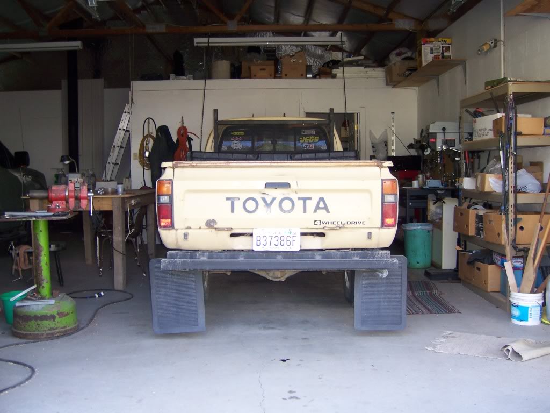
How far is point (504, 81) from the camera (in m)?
4.785
